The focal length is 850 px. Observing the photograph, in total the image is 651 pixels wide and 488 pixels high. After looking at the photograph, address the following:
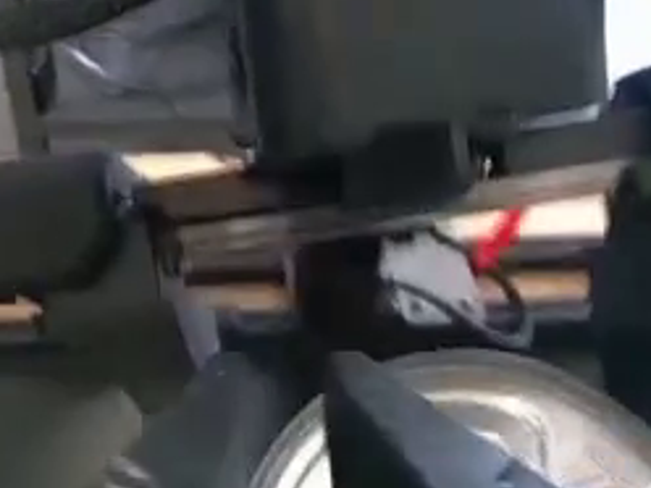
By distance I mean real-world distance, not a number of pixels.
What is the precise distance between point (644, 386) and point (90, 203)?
0.394 ft

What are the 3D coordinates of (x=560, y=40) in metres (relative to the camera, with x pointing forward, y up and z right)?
(0.122, 0.028, 0.032)

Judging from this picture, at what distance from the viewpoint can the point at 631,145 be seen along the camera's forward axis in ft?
0.590

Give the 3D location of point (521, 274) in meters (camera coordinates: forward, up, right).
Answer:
(0.576, -0.020, 0.126)

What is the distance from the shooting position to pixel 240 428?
8.2cm

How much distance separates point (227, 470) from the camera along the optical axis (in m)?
0.072

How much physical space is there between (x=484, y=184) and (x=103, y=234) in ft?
0.259

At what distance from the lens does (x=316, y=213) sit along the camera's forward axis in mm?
179

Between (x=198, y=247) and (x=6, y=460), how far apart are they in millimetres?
352

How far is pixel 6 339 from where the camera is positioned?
52.8 centimetres

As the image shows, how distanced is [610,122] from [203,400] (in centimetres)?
12.3

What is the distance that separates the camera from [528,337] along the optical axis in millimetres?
533

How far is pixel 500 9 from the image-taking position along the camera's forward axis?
0.121 metres

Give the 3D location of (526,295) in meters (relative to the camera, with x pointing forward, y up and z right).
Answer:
(0.561, -0.033, 0.126)

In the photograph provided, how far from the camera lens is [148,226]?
0.179 metres

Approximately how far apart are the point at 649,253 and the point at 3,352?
45.1 cm

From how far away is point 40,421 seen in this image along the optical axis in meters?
0.494
